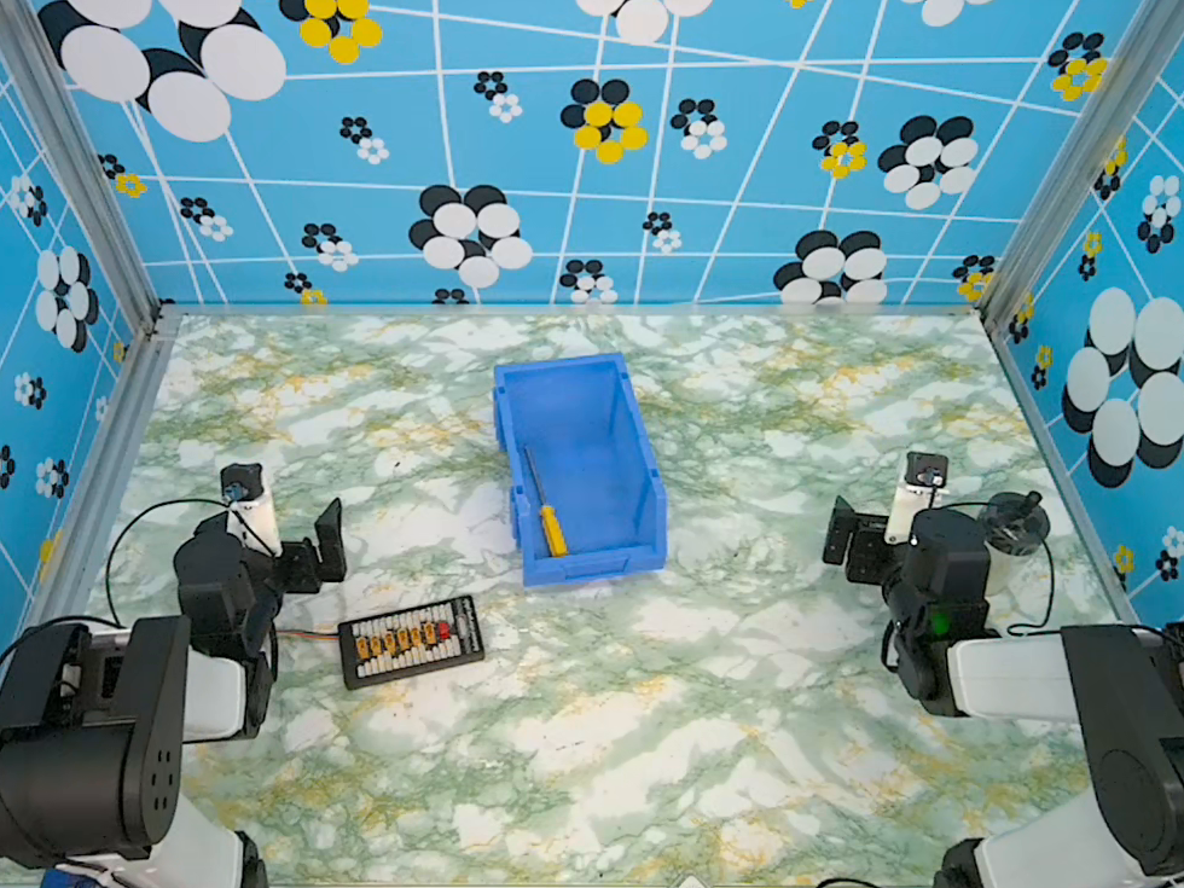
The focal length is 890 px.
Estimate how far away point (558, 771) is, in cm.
84.7
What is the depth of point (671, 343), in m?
1.194
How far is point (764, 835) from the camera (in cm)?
80.8
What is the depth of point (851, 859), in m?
0.793
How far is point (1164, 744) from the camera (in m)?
0.463
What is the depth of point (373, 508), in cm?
103.2
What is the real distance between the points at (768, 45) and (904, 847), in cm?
81.5
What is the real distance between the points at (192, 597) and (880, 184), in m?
0.918
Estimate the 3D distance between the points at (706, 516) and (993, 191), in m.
0.554
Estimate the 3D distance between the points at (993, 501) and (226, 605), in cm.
74.0
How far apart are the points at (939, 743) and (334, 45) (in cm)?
94.8
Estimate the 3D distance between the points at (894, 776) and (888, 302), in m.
0.658
